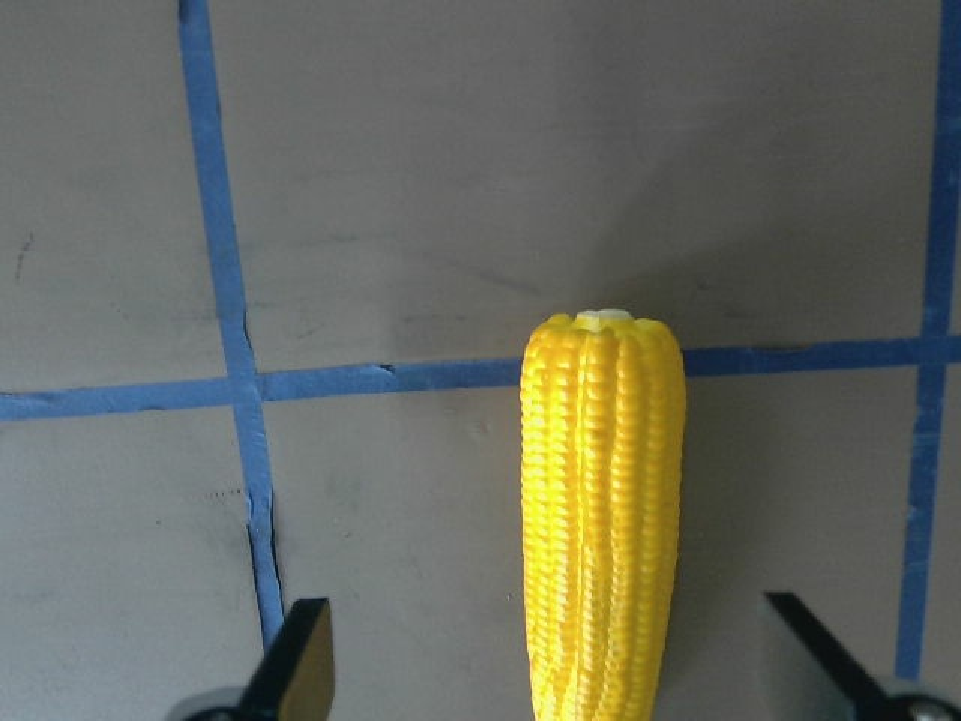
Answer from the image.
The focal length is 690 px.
The gripper should point straight at the corn at (602, 376). How far must it move in each in-plane direction, in mm? The alignment correction needed for the corn at (602, 376) in the gripper's frame is 21 mm to the right and 50 mm up.
In the direction the gripper is pointing, how far off is the corn at (602, 376), in mm? To be level with the corn at (602, 376), the gripper must still advance 40 mm.
